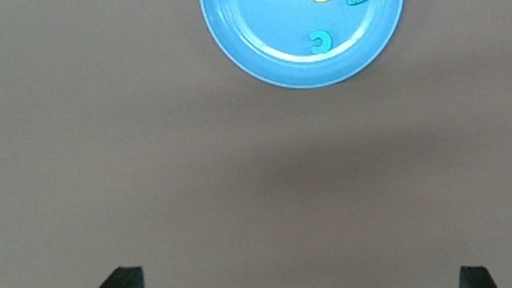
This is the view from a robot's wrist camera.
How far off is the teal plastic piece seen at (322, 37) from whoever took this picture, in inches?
21.2 inches

